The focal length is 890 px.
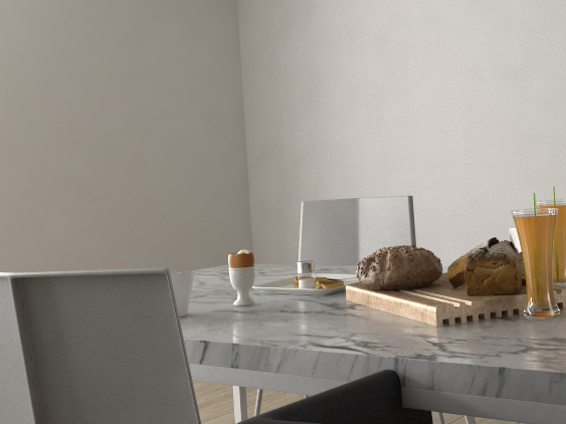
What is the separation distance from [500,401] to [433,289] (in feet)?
1.56

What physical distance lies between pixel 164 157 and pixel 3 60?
1078 millimetres

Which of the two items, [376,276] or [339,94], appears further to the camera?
[339,94]

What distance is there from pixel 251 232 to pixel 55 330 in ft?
15.2

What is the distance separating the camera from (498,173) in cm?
443

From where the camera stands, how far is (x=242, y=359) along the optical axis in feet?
4.39

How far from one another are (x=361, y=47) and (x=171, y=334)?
13.7 feet

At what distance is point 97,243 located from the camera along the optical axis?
15.6ft

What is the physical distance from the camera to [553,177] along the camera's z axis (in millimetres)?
4237

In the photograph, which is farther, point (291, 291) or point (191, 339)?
point (291, 291)

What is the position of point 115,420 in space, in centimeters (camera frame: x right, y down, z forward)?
(-18, 22, 99)

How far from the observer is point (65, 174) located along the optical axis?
4.61 metres

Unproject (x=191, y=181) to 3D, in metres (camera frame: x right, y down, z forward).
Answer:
(-0.53, -0.18, 5.24)

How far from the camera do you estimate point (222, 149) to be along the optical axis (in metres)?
5.44

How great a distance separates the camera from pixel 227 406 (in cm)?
333

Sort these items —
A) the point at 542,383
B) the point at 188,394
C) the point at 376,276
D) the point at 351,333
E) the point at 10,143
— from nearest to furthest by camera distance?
the point at 188,394
the point at 542,383
the point at 351,333
the point at 376,276
the point at 10,143

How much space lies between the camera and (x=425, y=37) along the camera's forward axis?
4.65 meters

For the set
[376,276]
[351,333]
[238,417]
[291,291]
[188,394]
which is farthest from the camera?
[238,417]

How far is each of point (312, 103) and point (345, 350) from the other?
160 inches

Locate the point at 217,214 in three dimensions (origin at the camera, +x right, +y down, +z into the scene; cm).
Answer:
(-39, 1, 540)

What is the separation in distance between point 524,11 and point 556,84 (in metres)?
0.41

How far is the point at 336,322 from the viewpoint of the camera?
146 centimetres

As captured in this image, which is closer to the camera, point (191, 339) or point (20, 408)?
point (20, 408)
